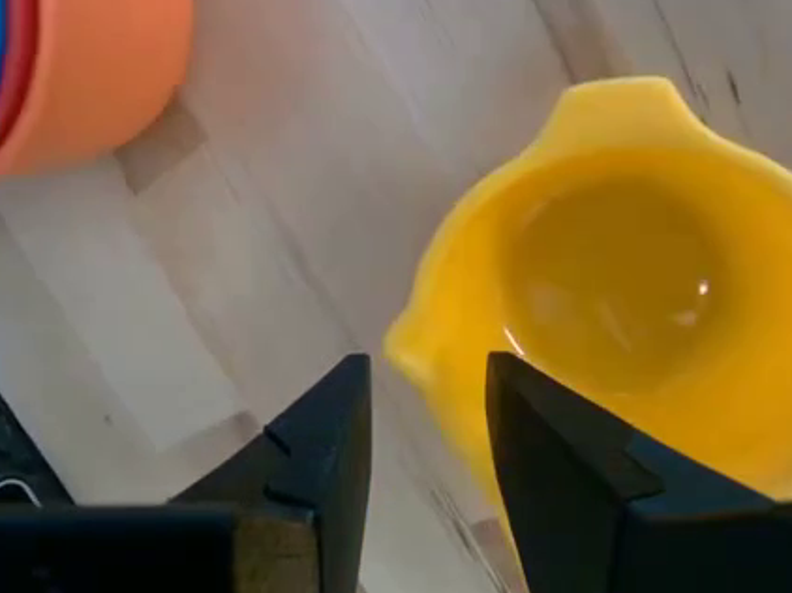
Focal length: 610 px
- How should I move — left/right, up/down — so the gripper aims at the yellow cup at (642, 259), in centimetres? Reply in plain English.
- It needs 4.6cm right and 1.3cm up.
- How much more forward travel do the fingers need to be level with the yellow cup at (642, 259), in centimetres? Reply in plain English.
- Roughly 2.7cm ahead of the tips.
